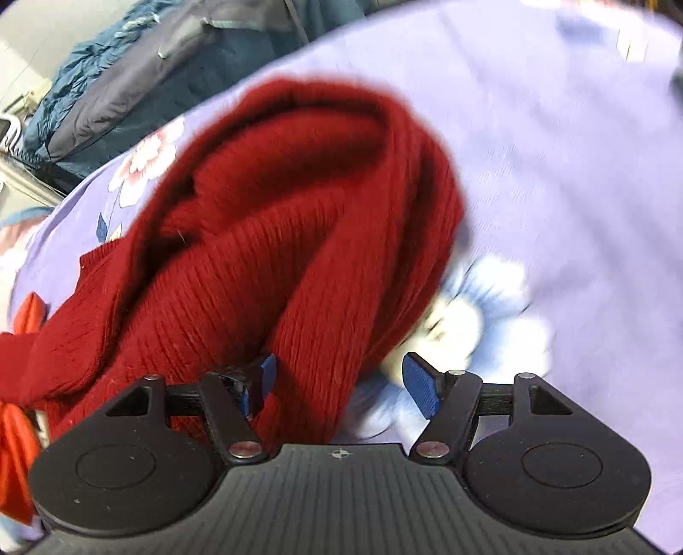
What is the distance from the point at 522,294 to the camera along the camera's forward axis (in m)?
0.16

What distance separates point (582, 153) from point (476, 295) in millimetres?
124

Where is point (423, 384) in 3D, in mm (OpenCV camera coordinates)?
(28, 37, 108)

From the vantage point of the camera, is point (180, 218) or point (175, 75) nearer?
point (180, 218)

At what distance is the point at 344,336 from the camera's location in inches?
5.47

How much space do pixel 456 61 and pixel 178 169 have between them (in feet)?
0.80

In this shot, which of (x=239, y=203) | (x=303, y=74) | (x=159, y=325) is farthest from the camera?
(x=303, y=74)

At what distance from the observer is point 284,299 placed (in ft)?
0.53

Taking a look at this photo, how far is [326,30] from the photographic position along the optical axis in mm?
620

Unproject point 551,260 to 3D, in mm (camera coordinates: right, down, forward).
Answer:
(117, -13, 154)

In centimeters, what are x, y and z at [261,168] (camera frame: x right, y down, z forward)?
(-5.0, -6.8, 17.7)

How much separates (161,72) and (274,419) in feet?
2.90

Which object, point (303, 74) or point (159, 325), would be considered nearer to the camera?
point (159, 325)

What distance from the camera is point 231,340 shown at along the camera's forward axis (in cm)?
15.2

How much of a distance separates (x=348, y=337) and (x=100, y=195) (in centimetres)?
51.3

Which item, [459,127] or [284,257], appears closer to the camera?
[284,257]

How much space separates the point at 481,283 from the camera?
0.17 metres

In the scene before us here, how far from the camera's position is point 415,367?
11.7 cm

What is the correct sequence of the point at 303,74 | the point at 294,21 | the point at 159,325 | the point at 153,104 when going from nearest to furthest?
1. the point at 159,325
2. the point at 303,74
3. the point at 294,21
4. the point at 153,104

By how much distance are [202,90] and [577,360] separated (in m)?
0.93

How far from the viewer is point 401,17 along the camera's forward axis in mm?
260

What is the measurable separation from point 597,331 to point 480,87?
19.8cm

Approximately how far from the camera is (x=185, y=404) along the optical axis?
0.265 ft
